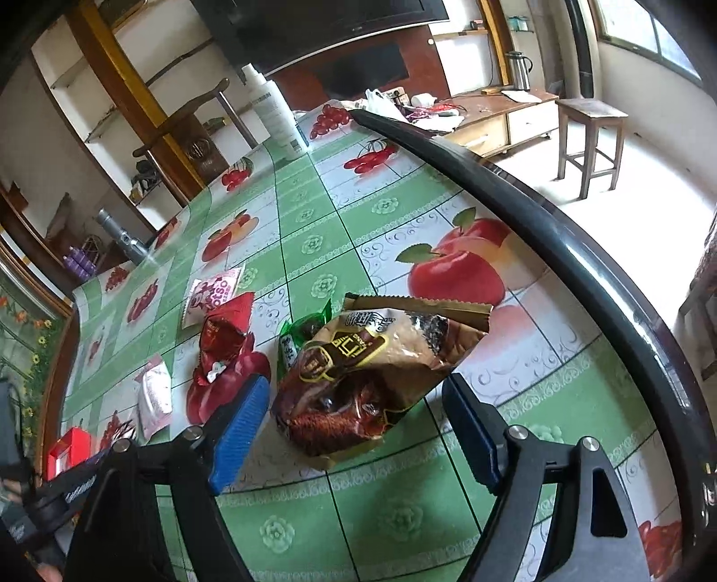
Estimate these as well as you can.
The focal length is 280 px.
Prompt: What distance separates the spot at pixel (300, 197) from the camera?
1) 11.4 inches
2) 7.9 inches
Response: 1) 11.4 inches

Prompt: For this image, is the spot at pixel (360, 459) less than 3 inches away from the camera?
1) Yes
2) No
Response: 2) No

Prompt: dist the spot at pixel (300, 197) to the spot at pixel (201, 269)?
1) 5.6 inches
2) 2.6 inches
3) 12.2 inches
Response: 1) 5.6 inches

Prompt: Is the separation between the spot at pixel (338, 375) and the camera under 2 inches?
1) Yes
2) No
Response: 2) No

Prompt: Is it the case that the spot at pixel (201, 269) lies farther from the camera than the spot at pixel (218, 454)?
1) Yes
2) No
Response: 1) Yes

